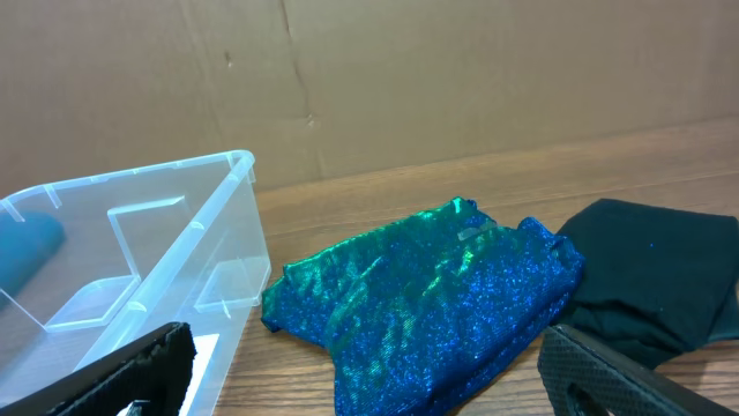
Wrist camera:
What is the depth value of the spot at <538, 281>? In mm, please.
272 millimeters.
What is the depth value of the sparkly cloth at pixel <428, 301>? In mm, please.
272 millimeters.
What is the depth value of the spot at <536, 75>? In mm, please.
571 millimeters.
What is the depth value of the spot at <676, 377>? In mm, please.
244 millimeters.
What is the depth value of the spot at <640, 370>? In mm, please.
67 millimeters.
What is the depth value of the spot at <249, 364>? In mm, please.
317 millimeters.
